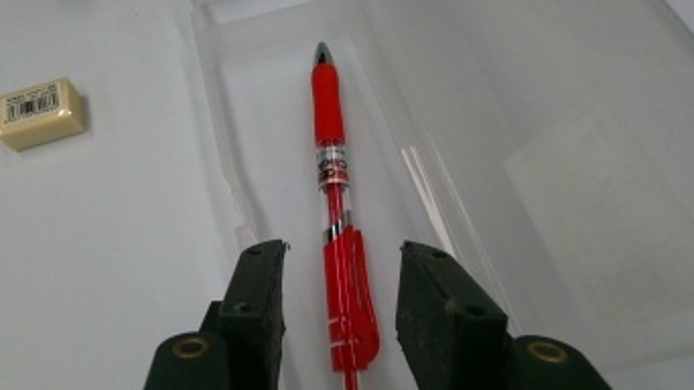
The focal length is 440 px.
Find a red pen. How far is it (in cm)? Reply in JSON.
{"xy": [354, 332], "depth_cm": 14.4}
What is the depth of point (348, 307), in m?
0.147
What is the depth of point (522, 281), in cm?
15.5
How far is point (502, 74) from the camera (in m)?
0.189
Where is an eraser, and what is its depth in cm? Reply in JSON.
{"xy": [39, 110], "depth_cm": 18.7}
